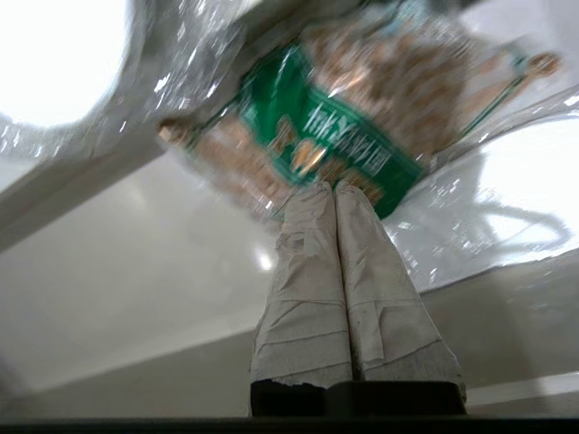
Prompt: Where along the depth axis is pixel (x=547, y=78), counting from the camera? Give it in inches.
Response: It's roughly 11.6 inches from the lens.

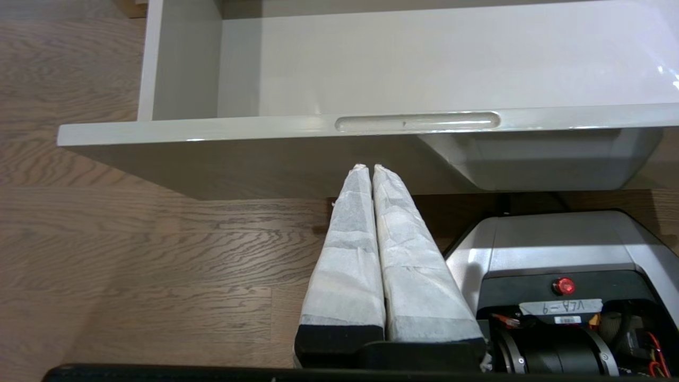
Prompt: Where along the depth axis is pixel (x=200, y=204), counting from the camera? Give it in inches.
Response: It's roughly 34.9 inches from the lens.

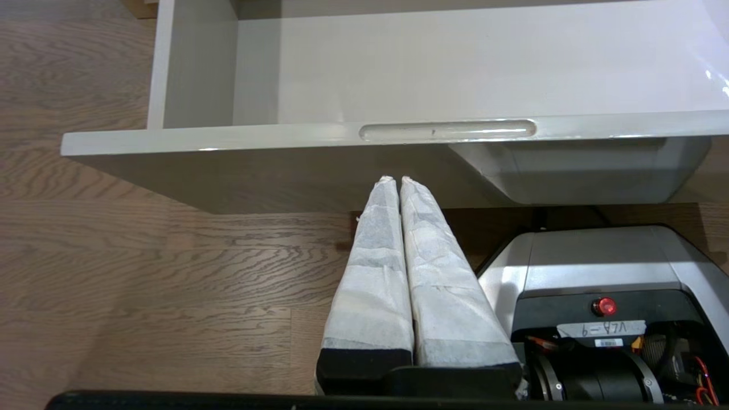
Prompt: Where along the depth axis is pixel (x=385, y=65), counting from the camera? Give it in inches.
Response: It's roughly 20.0 inches from the lens.

